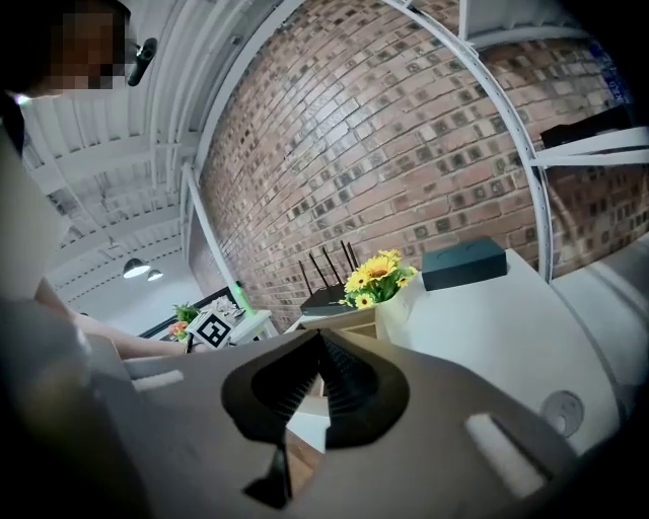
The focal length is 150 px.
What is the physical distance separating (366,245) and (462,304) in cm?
41.1

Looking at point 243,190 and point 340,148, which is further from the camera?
point 243,190

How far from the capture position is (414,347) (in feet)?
0.85

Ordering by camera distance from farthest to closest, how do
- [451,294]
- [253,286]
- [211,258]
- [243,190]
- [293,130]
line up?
[211,258]
[253,286]
[243,190]
[293,130]
[451,294]

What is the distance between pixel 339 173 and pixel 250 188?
65.6cm

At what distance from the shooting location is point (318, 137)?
55.8cm

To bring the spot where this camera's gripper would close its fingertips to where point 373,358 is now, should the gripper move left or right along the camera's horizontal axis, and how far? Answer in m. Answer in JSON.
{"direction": "right", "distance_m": 0.032}

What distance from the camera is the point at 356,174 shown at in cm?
54.3

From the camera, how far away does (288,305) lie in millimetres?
1186

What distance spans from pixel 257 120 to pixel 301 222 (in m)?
0.69

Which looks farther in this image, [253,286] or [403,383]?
[253,286]

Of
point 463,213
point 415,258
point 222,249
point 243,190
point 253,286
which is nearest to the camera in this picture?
point 463,213

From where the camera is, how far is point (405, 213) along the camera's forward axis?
0.50 m

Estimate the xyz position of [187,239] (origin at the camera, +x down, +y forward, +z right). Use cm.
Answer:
(-36.4, 278.2, -307.1)

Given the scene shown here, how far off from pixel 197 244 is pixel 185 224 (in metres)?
0.55

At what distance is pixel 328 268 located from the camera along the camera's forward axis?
797 millimetres

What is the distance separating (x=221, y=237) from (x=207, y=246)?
800 millimetres

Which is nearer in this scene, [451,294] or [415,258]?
[451,294]

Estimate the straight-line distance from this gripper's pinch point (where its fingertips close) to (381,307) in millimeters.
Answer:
288

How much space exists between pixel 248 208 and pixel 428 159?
1069 millimetres

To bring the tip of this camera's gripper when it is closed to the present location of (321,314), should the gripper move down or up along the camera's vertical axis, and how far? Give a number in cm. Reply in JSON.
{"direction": "down", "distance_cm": 16.7}

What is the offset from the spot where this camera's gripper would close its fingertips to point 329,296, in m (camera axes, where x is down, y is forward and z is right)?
(0.109, 0.493, 0.028)

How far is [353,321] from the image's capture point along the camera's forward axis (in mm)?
296

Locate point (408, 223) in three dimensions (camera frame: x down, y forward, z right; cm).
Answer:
(-11.5, 50.2, 30.0)

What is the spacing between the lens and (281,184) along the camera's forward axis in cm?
76.8

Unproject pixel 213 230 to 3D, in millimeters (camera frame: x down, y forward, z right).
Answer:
(-304, 1608, -1325)

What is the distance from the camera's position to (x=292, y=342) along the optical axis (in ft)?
0.28
